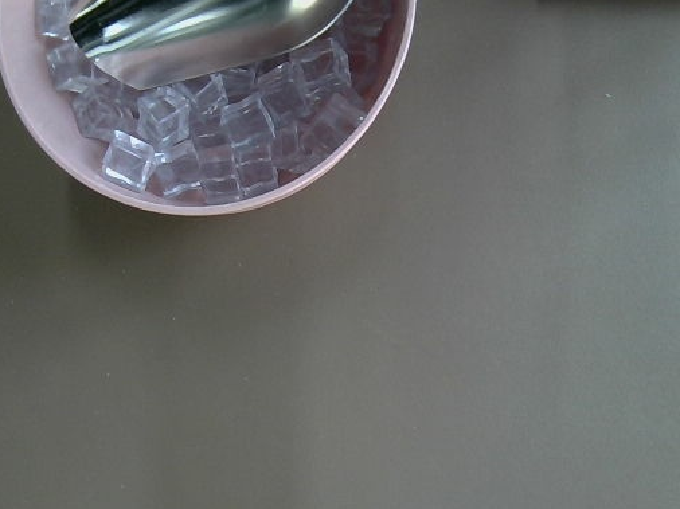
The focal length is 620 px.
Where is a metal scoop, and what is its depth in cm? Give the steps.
Position in the image: (199, 32)
Edges: (77, 43), (307, 43)
Apparent size = 307 - 77 = 230 px
True size ≈ 12.3 cm
Depth = focal length * true size / apparent size = 620 * 12.3 / 230 = 33.2 cm
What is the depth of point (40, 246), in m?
0.40
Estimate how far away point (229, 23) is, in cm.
30.6
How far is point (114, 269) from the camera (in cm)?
39.4
